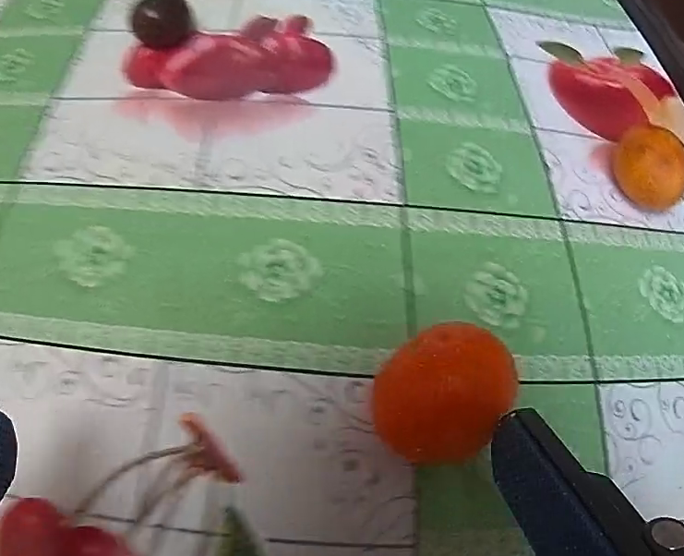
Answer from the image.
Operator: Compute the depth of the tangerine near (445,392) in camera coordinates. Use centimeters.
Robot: Maybe 12.1 cm.
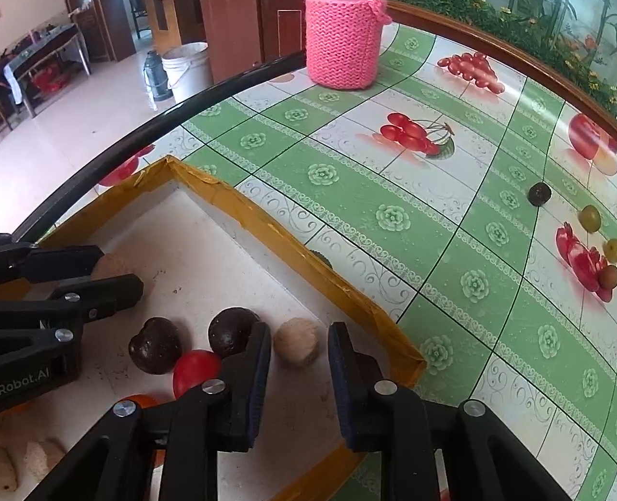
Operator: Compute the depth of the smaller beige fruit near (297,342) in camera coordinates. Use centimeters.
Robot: Maybe 12.8 cm.
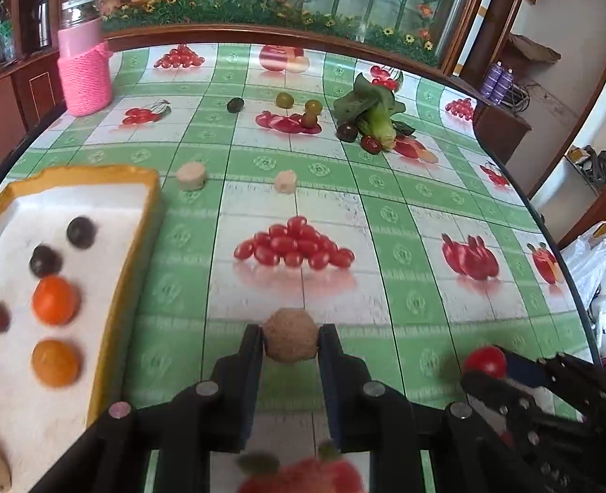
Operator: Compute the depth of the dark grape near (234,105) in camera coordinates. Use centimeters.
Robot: Maybe 34.6 cm.
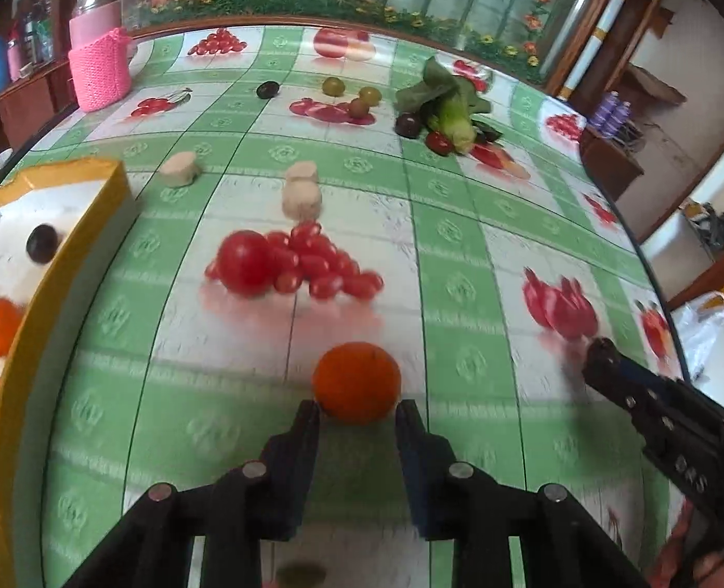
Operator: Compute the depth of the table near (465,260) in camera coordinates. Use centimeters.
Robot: Maybe 20.4 cm.
